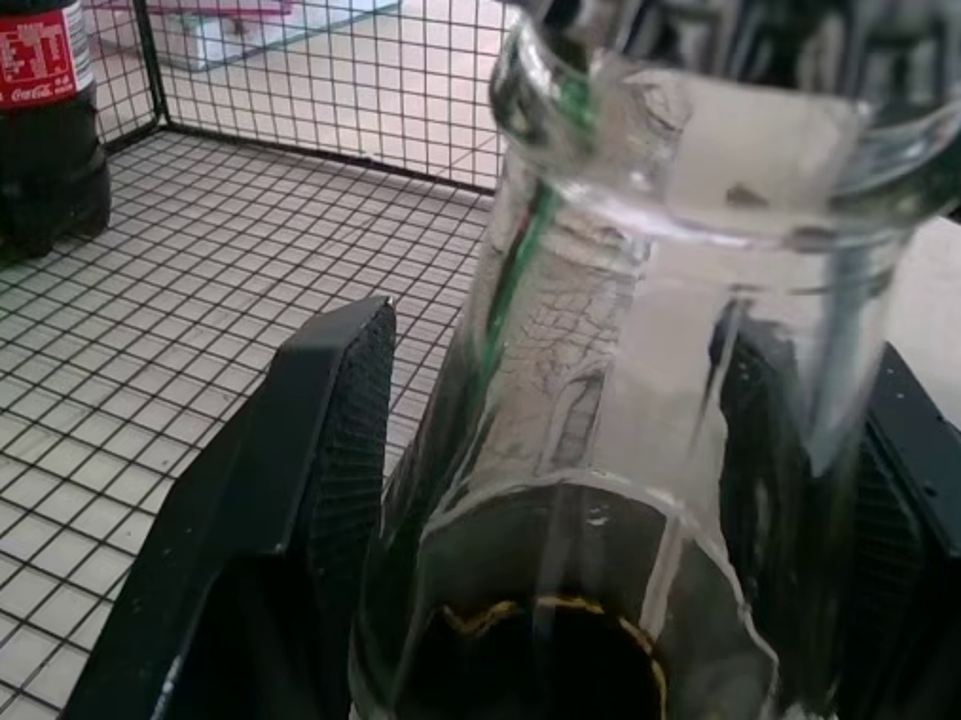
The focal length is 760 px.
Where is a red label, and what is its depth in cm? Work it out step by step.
Position in the image: (4, 61)
Opposite edges: (1, 18), (6, 107)
Apparent span = √((6 - 1)² + (107 - 18)²) = 89 px
Actual span ≈ 3.1 cm
Distance from the camera = focal length · actual span / apparent span = 760 · 3.1 / 89 = 26.5 cm
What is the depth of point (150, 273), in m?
0.307
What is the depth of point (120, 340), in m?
0.270
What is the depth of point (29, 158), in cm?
28.3
